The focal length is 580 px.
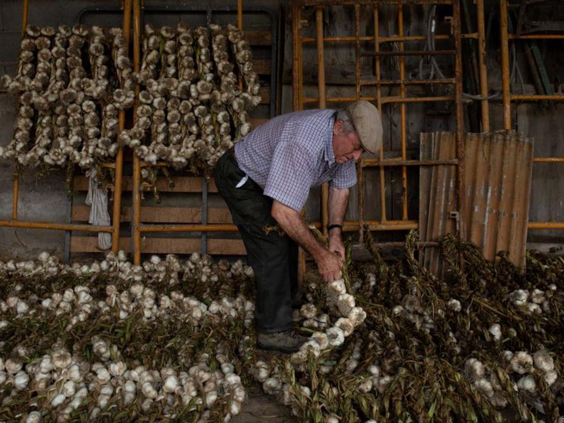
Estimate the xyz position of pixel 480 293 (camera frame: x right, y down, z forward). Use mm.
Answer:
(1200, 492, 3488)

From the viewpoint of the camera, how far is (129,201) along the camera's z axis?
451 centimetres

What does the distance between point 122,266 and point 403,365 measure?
217 centimetres

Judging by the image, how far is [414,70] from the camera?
14.1ft

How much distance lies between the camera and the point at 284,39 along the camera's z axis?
4.35 metres

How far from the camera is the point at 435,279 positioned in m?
3.61

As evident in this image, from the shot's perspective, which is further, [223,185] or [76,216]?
[76,216]

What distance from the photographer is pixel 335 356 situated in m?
2.91

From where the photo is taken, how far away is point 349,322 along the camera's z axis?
2824 mm

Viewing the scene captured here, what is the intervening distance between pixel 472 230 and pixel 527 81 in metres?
1.32

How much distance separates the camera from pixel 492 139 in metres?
3.92

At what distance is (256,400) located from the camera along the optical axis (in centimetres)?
268

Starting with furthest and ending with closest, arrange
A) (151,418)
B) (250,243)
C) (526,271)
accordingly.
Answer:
(526,271), (250,243), (151,418)

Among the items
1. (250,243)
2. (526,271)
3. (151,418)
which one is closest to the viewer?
(151,418)

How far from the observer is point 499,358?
9.00 feet

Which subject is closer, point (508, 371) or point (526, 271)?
point (508, 371)

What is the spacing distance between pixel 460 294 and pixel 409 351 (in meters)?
0.81

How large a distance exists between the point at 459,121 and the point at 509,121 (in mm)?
409

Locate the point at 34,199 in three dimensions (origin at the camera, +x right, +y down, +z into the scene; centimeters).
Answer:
(-196, -10, 457)

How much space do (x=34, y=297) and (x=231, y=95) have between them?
5.94 feet

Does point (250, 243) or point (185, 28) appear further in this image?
point (185, 28)

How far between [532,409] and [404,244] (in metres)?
1.68

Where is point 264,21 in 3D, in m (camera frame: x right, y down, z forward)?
(-0.14, -1.46, 4.45)
